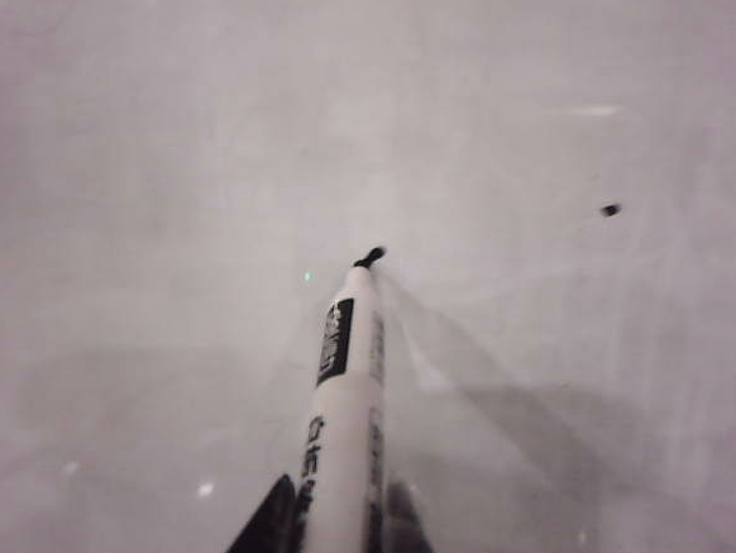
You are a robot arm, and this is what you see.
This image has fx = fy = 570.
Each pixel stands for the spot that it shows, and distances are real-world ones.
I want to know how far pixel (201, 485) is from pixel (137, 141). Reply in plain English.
The vector from pixel (201, 485) to pixel (137, 141) has a length of 12.1 centimetres.

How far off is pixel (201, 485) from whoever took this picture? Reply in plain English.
In camera coordinates, pixel (201, 485) has a depth of 20.9 centimetres.

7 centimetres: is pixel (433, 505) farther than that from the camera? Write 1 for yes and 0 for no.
1

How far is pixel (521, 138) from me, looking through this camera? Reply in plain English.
The distance between the lens and pixel (521, 138) is 14.9 centimetres.

